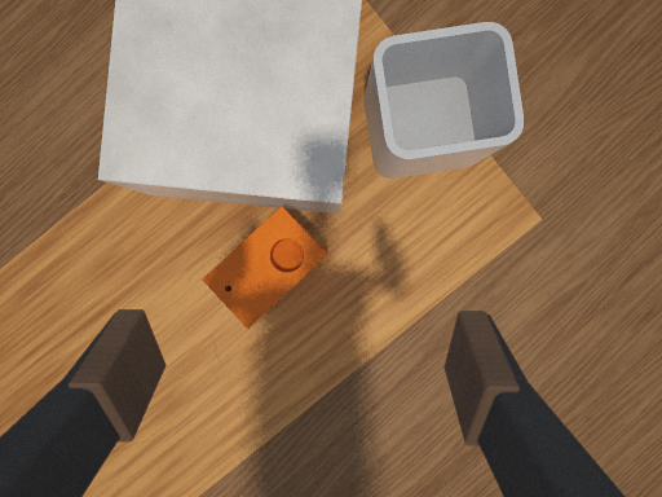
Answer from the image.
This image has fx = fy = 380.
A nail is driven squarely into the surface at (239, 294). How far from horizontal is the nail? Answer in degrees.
90°.

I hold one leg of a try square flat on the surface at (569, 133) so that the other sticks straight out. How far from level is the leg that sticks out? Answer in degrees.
90°.

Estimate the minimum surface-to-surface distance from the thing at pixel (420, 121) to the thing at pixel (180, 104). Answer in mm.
12 millimetres.

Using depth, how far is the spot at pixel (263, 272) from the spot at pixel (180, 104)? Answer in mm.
132 millimetres.

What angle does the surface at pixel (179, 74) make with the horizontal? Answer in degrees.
0°.

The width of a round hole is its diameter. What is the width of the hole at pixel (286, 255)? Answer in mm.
25 millimetres.

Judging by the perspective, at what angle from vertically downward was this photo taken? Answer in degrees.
0°.

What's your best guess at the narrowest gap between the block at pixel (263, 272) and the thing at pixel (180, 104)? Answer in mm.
4 millimetres.

